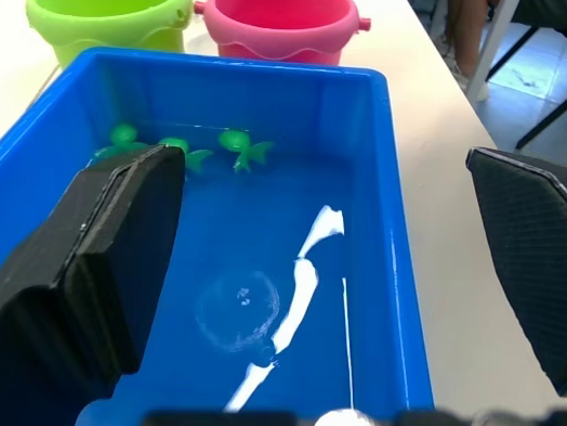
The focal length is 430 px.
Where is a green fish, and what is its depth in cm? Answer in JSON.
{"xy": [236, 141], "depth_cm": 28.3}
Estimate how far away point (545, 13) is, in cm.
121.4
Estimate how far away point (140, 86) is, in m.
0.277
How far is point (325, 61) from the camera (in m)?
0.287
